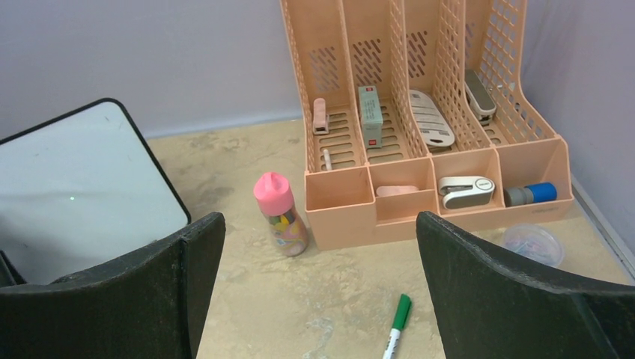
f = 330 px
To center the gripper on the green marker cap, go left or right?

Aligning the TCP with the green marker cap requires a shift to the right.

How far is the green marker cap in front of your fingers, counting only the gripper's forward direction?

Counting only the direction the gripper points, the green marker cap is ahead of the jaw tips by 4.0 cm.

